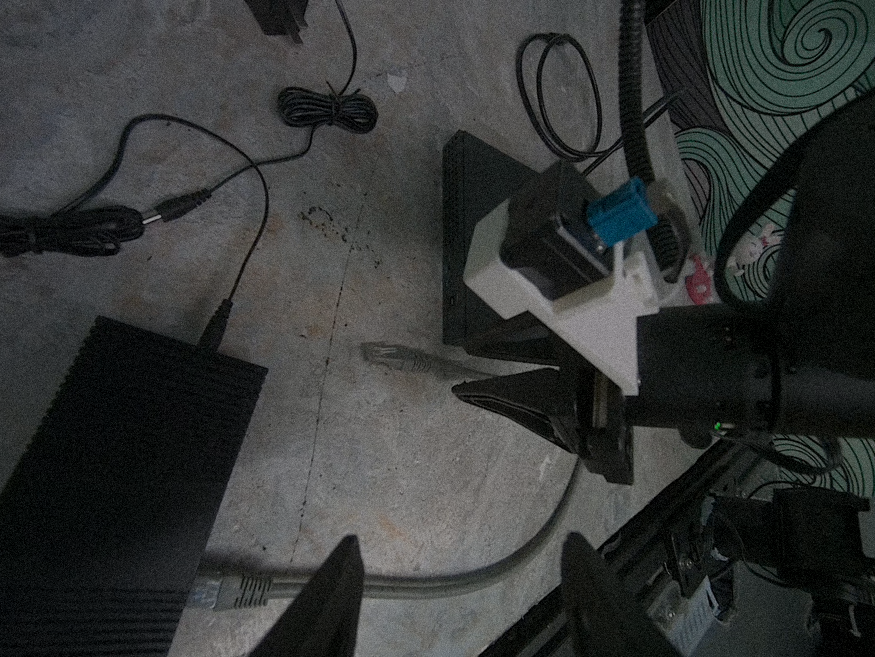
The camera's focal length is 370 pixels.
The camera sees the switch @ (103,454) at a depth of 14.1 centimetres.
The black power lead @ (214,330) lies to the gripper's left.
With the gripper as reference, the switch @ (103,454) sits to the left.
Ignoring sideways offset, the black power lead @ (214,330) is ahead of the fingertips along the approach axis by 9.9 centimetres.
